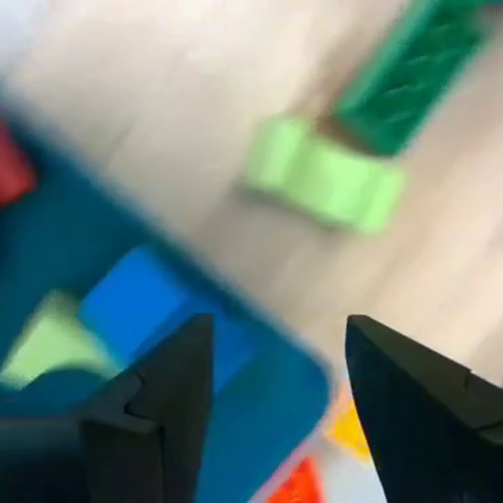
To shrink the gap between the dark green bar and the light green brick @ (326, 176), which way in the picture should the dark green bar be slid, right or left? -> Left.
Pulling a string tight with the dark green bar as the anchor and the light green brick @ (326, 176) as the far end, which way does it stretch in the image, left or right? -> Left.
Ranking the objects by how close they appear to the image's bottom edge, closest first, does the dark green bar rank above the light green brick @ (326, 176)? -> No.
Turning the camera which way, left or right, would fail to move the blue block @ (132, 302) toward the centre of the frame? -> Right.
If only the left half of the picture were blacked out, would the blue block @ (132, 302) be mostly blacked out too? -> Yes.
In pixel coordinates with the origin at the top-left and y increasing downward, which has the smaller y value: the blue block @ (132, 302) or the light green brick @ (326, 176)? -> The light green brick.
